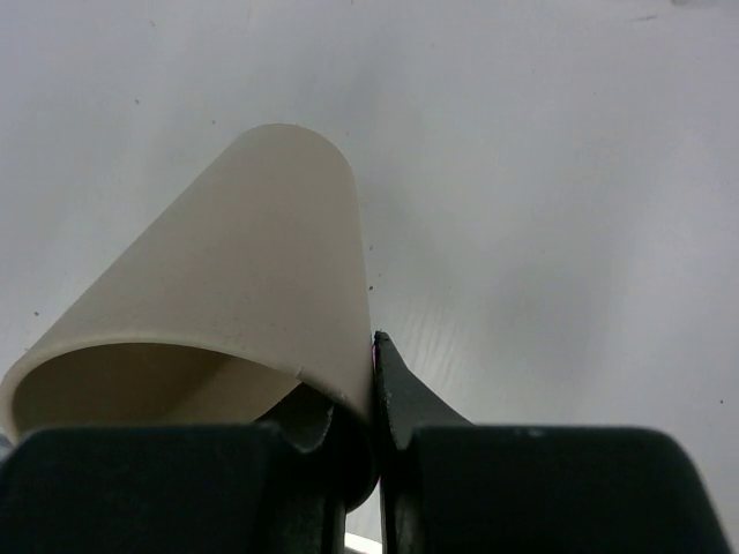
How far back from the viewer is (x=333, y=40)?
28.3 cm

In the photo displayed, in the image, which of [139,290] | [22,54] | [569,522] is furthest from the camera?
[22,54]

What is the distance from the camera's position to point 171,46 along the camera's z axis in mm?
282

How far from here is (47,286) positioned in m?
0.282

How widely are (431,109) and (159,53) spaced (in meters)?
0.175

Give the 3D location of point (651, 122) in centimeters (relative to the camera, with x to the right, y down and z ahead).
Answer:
(18.1, -9.9, 28.4)

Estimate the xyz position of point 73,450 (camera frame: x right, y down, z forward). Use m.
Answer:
(-0.022, 0.013, 0.033)

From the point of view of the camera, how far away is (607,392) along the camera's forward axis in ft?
0.934

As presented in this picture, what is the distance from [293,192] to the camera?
129mm

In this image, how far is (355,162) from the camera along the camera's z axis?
0.930 ft

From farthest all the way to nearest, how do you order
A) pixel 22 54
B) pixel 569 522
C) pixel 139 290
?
pixel 22 54, pixel 139 290, pixel 569 522

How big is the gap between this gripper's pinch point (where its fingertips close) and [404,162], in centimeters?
16.6

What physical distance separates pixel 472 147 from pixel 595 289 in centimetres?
11.9

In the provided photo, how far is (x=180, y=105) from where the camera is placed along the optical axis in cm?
28.3

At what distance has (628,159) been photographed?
28.4 centimetres

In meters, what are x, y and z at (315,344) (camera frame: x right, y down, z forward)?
(-0.010, 0.013, 0.088)

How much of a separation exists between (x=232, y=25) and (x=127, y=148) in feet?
0.334

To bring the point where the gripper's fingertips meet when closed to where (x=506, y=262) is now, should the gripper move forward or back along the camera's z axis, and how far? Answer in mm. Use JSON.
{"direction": "forward", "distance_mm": 135}

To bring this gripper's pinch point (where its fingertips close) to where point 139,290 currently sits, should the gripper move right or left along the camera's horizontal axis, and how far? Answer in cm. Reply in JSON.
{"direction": "left", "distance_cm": 4.2}

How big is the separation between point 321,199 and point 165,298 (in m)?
0.064

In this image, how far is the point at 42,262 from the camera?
28.2 cm

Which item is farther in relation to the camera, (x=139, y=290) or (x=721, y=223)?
(x=721, y=223)

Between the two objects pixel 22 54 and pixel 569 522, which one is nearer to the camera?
pixel 569 522

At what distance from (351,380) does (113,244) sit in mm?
251

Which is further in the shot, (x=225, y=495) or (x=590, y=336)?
(x=590, y=336)

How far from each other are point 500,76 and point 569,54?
47 mm

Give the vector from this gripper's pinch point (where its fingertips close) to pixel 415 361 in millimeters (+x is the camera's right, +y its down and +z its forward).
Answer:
(32, 32, 135)
